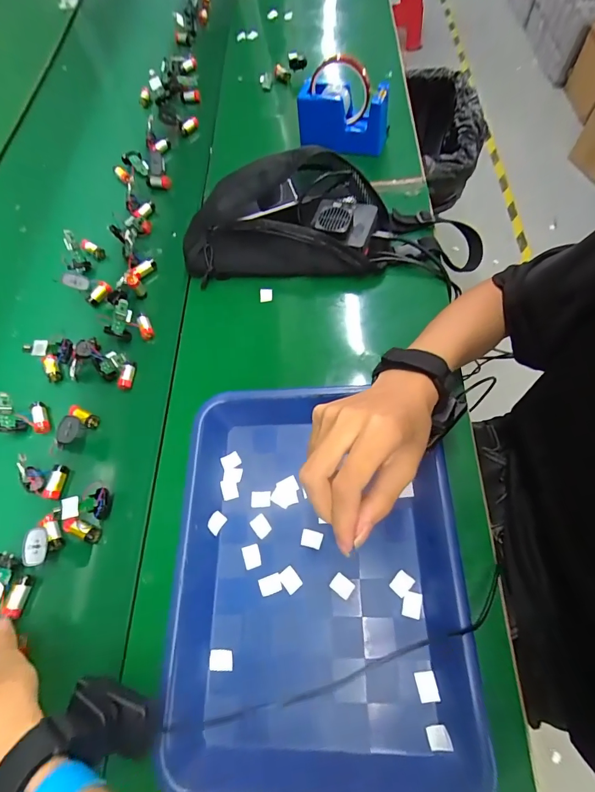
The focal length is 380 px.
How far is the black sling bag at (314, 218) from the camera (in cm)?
51.5
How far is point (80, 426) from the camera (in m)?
0.423
